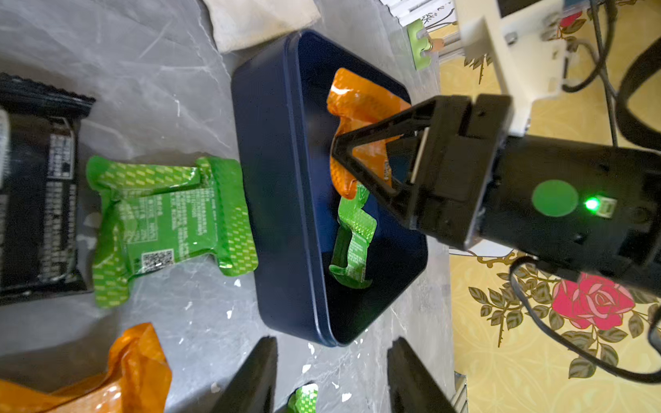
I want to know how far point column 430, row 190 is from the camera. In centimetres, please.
13.5 centimetres.

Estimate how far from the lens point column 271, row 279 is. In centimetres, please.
17.5 centimetres.

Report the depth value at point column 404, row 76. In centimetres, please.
44.6 centimetres.

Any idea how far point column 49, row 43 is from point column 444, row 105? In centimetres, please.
17.9 centimetres.

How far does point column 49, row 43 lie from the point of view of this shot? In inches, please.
4.4 inches.

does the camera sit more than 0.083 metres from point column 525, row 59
Yes.

